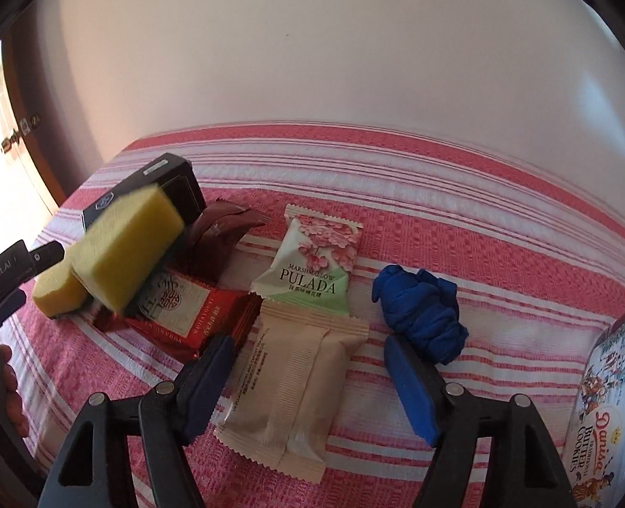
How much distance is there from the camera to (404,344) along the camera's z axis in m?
0.098

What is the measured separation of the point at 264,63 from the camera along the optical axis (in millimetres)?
281

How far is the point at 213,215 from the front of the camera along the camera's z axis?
14.1 centimetres

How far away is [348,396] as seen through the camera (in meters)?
0.100

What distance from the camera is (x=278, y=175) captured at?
222 mm

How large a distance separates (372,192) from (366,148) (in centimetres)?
8.5

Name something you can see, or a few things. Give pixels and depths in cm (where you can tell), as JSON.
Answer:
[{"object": "Pulada marshmallow packet", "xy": [313, 261], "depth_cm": 13.4}, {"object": "smaller sponge", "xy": [56, 294]}, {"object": "black box", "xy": [173, 184], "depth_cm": 14.3}, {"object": "large yellow sponge", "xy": [128, 257]}, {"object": "Danisa butter cookie tin", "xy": [601, 419]}, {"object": "crumpled blue cloth", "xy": [424, 315], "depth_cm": 10.0}]

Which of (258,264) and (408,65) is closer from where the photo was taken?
(258,264)

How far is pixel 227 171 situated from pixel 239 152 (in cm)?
4.2

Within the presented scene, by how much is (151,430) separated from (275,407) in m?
0.052

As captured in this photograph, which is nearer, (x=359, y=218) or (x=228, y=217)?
(x=228, y=217)

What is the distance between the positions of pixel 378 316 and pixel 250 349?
6.5 centimetres

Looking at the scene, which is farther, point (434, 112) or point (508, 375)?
point (434, 112)

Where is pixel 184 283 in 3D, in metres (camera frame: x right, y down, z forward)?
(-0.064, 0.014, 0.117)

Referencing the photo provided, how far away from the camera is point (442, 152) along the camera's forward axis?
251 millimetres

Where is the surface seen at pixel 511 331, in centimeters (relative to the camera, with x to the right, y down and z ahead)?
(11.4, 4.2, 11.1)

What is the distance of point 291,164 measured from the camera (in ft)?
0.769

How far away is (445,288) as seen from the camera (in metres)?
0.112
